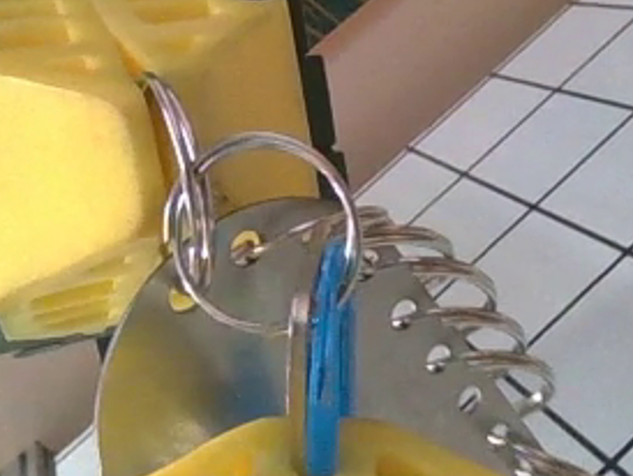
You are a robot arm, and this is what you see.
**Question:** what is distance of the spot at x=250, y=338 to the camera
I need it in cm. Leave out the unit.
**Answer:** 10.6

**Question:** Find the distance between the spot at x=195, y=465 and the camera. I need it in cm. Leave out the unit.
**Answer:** 8.2

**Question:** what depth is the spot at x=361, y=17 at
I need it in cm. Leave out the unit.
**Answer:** 81.2

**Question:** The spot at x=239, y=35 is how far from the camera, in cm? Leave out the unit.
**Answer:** 10.9

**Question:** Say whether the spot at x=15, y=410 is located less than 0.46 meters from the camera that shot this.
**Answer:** no

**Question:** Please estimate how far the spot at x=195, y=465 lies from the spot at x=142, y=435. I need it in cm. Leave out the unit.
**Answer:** 2.9

